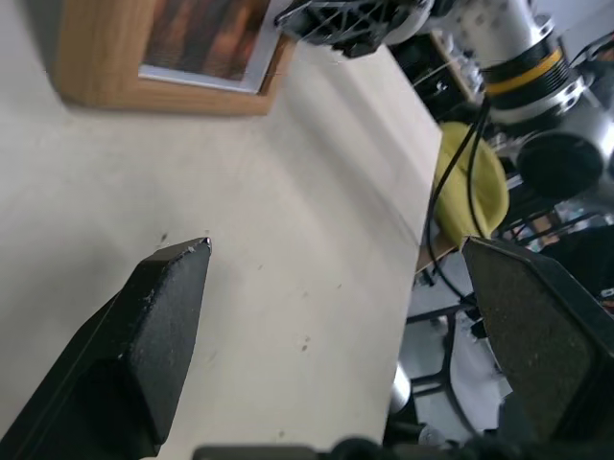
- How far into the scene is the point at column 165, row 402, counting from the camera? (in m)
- 0.072 metres.
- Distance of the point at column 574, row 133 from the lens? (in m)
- 0.279 metres.
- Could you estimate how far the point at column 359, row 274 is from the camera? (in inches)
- 10.0 inches.
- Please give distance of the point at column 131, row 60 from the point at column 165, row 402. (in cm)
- 13.1 centimetres.
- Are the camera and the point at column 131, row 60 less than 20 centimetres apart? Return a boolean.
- True
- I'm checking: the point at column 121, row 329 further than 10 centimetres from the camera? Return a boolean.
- False
